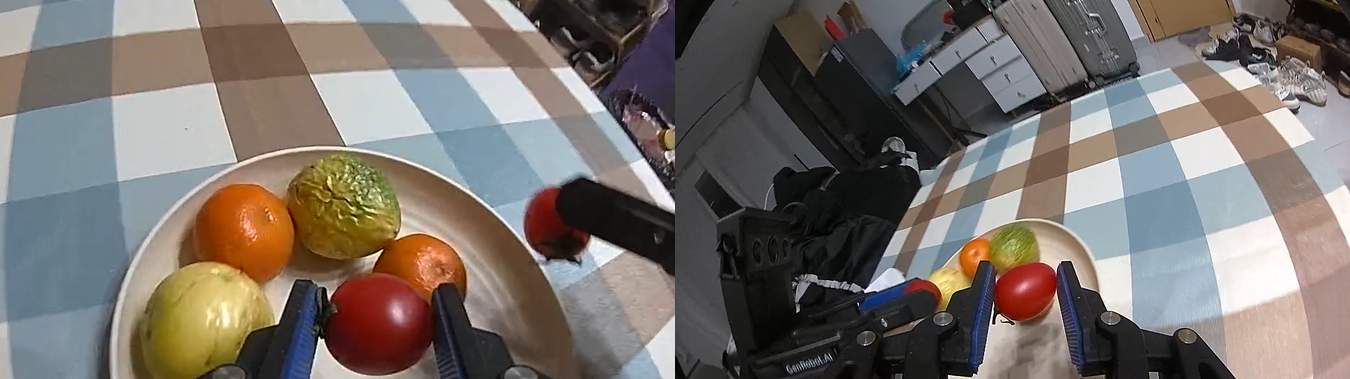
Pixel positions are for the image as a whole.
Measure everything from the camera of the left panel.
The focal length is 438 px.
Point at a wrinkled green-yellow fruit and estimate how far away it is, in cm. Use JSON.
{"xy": [344, 208], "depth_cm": 20.7}
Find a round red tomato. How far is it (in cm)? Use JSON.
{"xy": [380, 333], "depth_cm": 10.6}
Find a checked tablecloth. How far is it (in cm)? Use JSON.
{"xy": [160, 76], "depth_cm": 29.2}
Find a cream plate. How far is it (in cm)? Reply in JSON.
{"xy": [501, 232], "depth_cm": 25.8}
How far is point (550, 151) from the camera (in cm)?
38.2
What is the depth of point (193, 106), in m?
0.28
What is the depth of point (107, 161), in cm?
23.5
